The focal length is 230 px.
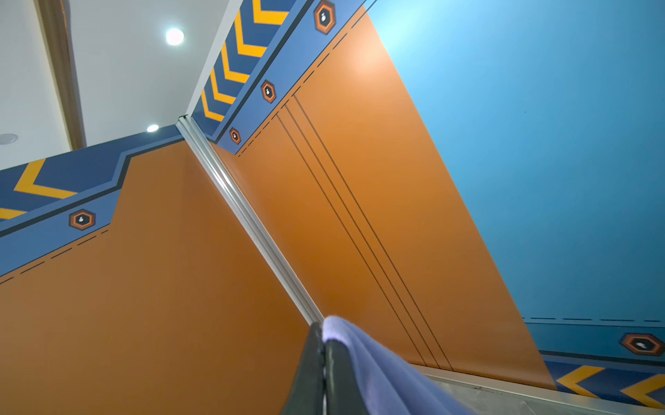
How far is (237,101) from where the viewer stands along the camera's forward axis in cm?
60.8

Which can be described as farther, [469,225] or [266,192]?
[266,192]

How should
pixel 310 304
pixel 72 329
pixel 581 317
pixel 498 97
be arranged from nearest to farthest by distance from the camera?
pixel 498 97, pixel 581 317, pixel 72 329, pixel 310 304

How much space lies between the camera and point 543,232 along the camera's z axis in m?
0.363

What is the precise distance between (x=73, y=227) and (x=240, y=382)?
0.556 m

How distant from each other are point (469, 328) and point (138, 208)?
0.863 m

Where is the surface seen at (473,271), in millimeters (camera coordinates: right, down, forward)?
(291, 130, 458)

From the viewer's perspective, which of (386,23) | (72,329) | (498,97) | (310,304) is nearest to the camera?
(498,97)

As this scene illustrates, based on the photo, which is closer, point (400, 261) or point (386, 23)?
point (386, 23)

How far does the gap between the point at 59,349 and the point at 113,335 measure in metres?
0.082

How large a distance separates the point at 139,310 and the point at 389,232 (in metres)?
0.623

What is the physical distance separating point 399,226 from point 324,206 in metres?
0.197

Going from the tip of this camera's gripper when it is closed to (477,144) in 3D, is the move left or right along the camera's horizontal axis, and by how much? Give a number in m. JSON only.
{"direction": "right", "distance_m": 0.236}

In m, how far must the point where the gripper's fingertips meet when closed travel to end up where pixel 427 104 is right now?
0.378

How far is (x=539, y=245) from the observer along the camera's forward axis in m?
0.374

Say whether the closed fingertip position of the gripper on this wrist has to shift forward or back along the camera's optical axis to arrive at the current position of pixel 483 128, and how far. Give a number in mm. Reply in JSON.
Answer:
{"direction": "forward", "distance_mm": 252}

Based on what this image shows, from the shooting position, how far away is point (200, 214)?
0.718 metres

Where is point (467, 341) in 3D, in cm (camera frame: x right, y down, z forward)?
(33.1, 30.6, 54.4)

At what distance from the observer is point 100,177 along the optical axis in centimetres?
58.8

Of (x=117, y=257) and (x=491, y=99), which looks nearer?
(x=491, y=99)

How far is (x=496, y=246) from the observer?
1.352ft

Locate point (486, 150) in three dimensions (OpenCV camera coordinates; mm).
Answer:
(247, -72, 357)

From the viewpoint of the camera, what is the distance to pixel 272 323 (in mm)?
768

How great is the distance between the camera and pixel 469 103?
34.2 centimetres

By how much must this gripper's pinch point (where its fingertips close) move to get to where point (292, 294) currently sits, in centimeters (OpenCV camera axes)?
(-11.7, 26.4, 74.4)

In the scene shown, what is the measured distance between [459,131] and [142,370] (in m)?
0.809

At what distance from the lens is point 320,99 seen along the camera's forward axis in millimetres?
475
